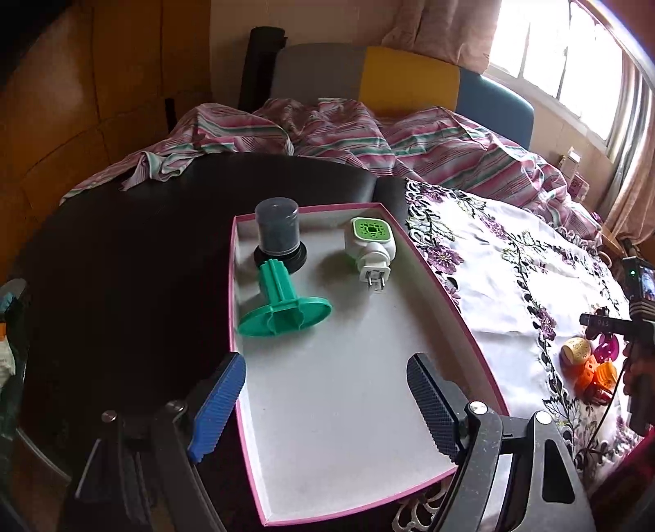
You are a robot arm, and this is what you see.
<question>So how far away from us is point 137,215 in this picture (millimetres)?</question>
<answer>341 mm</answer>
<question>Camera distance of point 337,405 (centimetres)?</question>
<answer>17.7 cm</answer>
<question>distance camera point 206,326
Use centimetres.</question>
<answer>22.2 cm</answer>
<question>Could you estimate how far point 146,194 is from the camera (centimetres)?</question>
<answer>38.8 cm</answer>
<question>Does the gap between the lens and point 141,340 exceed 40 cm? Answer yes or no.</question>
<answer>No</answer>
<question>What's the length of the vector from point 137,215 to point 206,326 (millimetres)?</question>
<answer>297 mm</answer>
